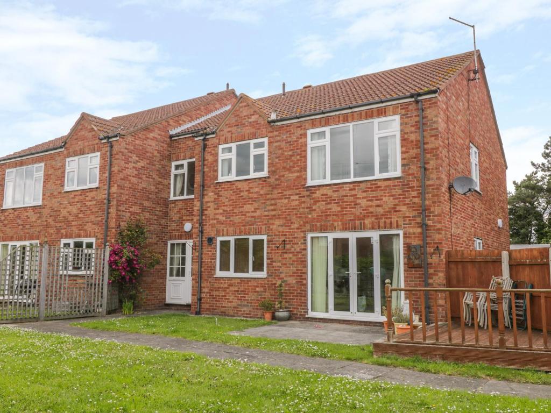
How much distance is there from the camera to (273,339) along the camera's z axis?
29.9 feet

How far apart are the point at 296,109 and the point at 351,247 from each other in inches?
179

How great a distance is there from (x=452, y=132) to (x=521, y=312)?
497cm

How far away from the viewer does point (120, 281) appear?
48.3 ft

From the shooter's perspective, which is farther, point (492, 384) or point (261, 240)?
point (261, 240)

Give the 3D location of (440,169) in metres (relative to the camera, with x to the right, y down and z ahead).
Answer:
(3.91, -0.87, 10.77)

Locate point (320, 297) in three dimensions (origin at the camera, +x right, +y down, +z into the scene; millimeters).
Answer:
(1190, 2402, 12039)

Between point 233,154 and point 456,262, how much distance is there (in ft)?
23.4

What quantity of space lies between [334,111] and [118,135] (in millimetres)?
7657

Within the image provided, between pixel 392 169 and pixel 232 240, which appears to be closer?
pixel 392 169

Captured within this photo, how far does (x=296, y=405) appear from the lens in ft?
16.2

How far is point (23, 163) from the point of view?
749 inches

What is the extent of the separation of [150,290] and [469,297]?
34.6 feet

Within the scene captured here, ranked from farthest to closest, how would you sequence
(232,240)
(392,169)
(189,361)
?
(232,240), (392,169), (189,361)

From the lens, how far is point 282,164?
13047 mm

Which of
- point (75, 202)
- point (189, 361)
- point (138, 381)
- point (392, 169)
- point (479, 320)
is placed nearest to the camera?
point (138, 381)

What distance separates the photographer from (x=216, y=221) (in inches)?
553

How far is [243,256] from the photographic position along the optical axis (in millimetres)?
13453

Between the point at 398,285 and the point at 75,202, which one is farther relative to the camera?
the point at 75,202

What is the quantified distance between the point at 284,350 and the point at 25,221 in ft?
47.5

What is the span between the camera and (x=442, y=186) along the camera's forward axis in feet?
35.3

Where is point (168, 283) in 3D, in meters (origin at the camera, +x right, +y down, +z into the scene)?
(-3.89, 2.78, 16.47)

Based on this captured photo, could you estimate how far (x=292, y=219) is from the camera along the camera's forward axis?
12.6m
